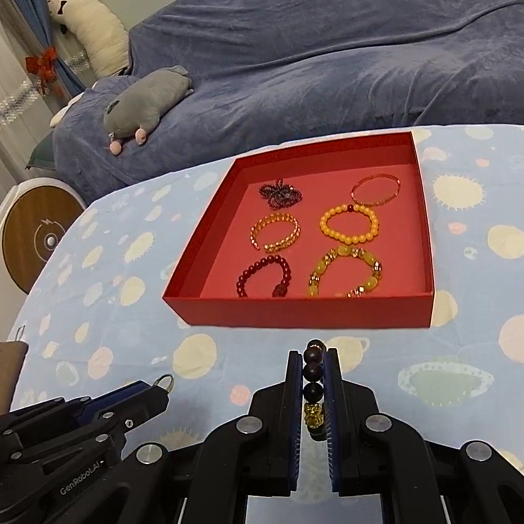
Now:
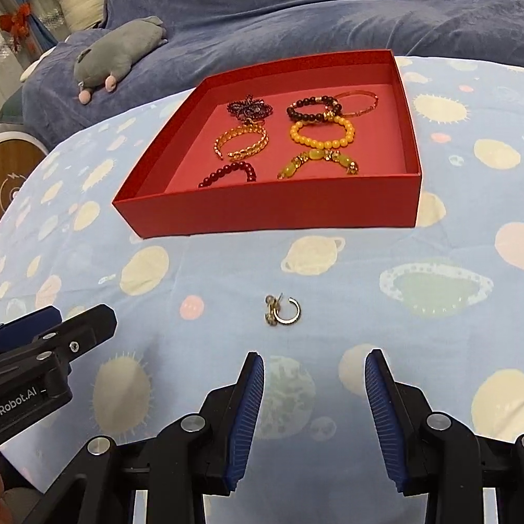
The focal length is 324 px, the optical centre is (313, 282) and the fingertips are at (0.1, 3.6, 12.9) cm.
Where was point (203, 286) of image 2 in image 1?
[249, 377]
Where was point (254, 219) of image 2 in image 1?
[291, 320]
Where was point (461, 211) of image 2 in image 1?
[471, 309]
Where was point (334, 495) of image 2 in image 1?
out of view
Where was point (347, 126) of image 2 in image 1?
[372, 217]
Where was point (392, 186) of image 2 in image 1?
[409, 303]
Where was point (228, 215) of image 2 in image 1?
[268, 316]
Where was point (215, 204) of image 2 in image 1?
[256, 308]
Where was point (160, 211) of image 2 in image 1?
[205, 307]
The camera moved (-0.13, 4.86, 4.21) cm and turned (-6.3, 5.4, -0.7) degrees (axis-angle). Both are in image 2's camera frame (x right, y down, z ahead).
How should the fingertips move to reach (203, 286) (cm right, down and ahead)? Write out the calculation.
Match in image 1: (249, 377)
Lens distortion: too large to triangulate
Depth ≈ 22.8 cm
Right of the camera ≈ -8.0 cm
Down from the camera ≈ 0.3 cm
Offset = (right, down, depth) - fingertips = (-8.0, 0.3, 22.8) - (0.1, 3.6, 12.9) = (-8.1, -3.3, 9.9) cm
Would the fingertips close on that exact spot? no
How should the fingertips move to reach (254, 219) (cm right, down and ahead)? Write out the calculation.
Match in image 1: (291, 320)
Lens distortion: small
With the camera's turn undone = (291, 320) rotated by (6.3, -5.4, 0.7) degrees = (260, 284)
Parallax in y = 284 - 219 = 65 px
Pixels from centre = 284 - 282 = 2 px
Depth = (focal length · move down - pixels from centre · move ahead) / parallax = (324 · 4.86 - 2 · 4.21) / 65 = (1574.64 - 8.42) / 65 = 1566.22 / 65 = 24.1 cm
Right of the camera = (x - centre x) · depth / focal length = (254 - 313) · 24.1 / 324 = -4.4 cm
Down from the camera = (y - centre y) · depth / focal length = (219 - 282) · 24.1 / 324 = -4.7 cm
Offset = (right, down, depth) - fingertips = (-4.4, -4.7, 24.1) - (0.1, 3.6, 12.9) = (-4.5, -8.3, 11.2) cm
Would the fingertips close on that exact spot? no
